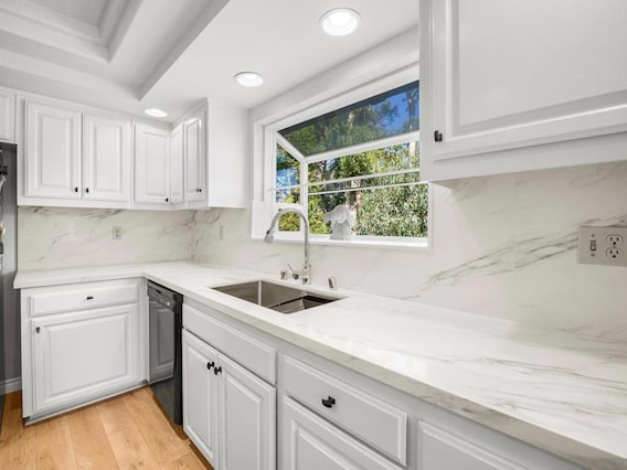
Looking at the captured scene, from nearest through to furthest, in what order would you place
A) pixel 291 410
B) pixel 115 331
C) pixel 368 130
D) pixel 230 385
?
pixel 291 410 < pixel 230 385 < pixel 368 130 < pixel 115 331

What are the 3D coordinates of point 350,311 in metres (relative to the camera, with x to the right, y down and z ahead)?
(0.15, 0.31, 1.27)

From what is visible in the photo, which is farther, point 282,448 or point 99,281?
point 99,281

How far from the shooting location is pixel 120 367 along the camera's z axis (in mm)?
2180

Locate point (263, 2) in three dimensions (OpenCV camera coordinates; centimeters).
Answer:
(-20, -93, 125)

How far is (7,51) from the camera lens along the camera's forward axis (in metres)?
1.74

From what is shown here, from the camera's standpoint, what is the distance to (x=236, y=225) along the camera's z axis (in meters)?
2.52

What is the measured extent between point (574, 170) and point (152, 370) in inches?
99.8

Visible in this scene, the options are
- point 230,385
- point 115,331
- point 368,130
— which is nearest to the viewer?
point 230,385

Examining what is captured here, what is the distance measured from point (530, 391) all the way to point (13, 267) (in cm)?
310

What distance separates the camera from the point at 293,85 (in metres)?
1.96

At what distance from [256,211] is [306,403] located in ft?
5.10

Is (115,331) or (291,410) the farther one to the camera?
(115,331)

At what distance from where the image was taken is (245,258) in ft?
7.87

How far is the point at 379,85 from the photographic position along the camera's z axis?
1.63 m

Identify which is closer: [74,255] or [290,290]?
[290,290]

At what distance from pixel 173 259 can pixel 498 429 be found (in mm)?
2998

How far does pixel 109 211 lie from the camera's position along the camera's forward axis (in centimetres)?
265

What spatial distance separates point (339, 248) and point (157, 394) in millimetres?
1605

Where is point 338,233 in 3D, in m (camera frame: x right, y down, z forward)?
(0.15, -0.01, 1.85)

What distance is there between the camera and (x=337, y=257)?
5.74ft

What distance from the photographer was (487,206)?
3.93 feet

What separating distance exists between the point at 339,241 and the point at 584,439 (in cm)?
136
